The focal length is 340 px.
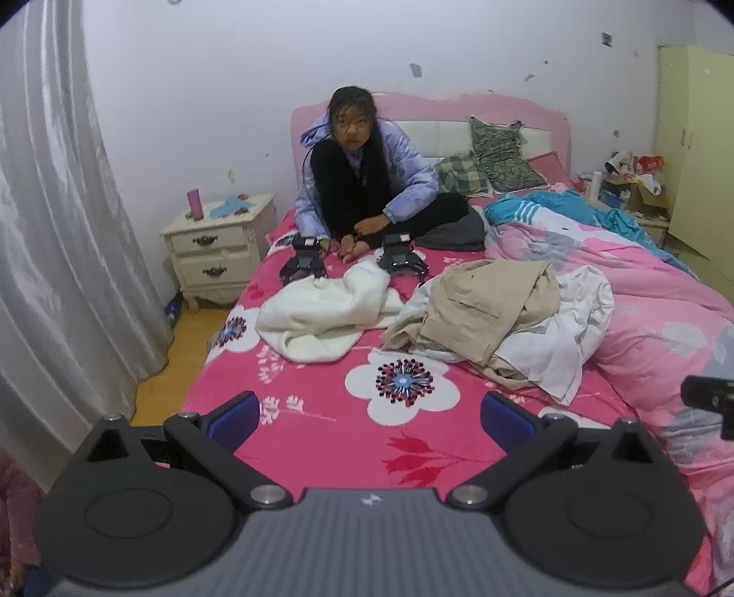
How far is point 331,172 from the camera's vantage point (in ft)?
3.826

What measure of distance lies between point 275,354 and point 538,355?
611 millimetres

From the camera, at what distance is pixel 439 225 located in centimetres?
123.0

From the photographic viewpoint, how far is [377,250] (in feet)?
4.058

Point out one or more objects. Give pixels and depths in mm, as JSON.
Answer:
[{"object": "person", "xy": [362, 183], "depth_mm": 1220}, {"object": "cream sweater", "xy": [317, 316], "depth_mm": 814}, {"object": "white shirt", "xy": [564, 340], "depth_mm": 617}, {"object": "pink quilt", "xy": [642, 321], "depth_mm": 556}, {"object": "beige garment", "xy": [486, 302], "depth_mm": 705}, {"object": "nightstand", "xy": [215, 248], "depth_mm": 1562}]

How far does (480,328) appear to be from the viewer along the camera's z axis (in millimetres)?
702

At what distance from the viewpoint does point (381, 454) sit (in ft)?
1.908

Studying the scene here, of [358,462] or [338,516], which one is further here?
[358,462]

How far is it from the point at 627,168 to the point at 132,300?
266.6 centimetres

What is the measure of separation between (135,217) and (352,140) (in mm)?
1221

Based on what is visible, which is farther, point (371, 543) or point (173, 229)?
point (173, 229)

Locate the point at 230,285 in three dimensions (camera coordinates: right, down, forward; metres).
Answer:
(-0.734, -0.136, 1.692)

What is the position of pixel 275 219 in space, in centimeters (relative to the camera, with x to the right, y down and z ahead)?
(-51.7, -50.4, 176.3)

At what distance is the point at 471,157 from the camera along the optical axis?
143.7 centimetres

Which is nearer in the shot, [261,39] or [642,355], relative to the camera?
[642,355]

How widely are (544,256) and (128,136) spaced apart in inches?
77.90

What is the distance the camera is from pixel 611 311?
61.3 cm

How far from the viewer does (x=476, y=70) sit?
4.245 ft
